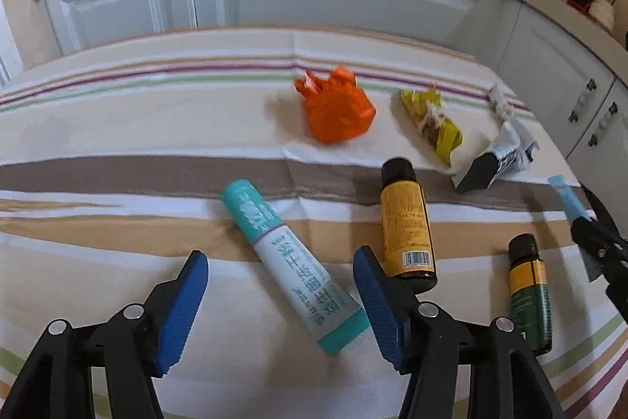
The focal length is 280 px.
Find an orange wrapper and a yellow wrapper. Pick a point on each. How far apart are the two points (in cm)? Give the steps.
Orange wrapper: at (338, 113), depth ≈ 16.0 cm
Yellow wrapper: at (433, 124), depth ≈ 17.6 cm
Offset across the image ≈ 7.4 cm
Depth offset = 17.6 − 16.0 = 1.6 cm
Distance = √(offset across the image² + depth offset²) = √(7.4² + 1.6²) = 7.6 cm
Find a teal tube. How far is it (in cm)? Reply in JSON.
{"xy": [295, 267], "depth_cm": 11.4}
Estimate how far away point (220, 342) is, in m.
0.10
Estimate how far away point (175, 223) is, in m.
0.14
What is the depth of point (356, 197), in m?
0.15
